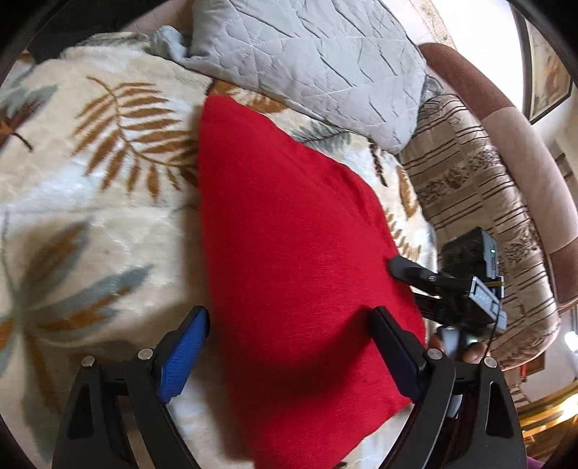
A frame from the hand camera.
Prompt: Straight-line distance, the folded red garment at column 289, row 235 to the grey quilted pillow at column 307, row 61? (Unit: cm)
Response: around 25.6cm

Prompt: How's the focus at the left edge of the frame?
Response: Soft and somewhat blurry.

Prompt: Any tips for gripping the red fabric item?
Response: Pinch a loose fold or edge between the jaws and lift slowly so it doesn't slip or snag.

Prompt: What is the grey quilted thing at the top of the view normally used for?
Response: It's normally used as a cushion or pillow to rest against on a bed or sofa.

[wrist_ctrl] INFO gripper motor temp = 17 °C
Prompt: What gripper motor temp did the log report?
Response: The log reported a gripper motor temp of 17 °C.

